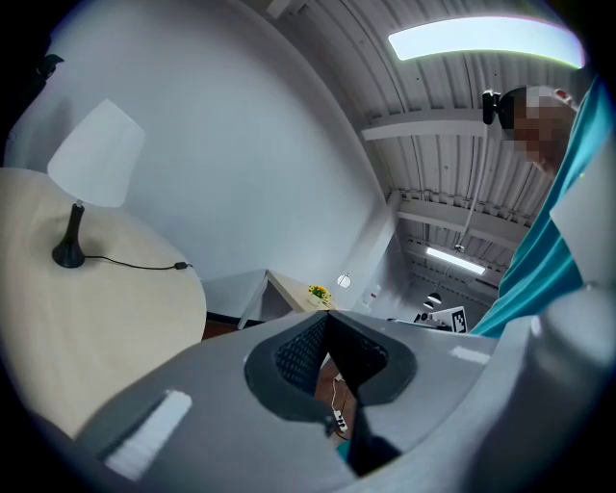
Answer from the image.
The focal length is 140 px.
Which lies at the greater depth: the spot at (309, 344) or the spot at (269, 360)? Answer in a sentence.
That's the spot at (309, 344).
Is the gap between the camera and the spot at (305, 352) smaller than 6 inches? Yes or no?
Yes
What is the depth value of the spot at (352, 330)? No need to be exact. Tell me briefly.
3 inches from the camera.
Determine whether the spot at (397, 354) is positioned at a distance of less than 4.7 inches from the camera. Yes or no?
Yes
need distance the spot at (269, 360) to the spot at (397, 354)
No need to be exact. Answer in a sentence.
They're about 2 inches apart.
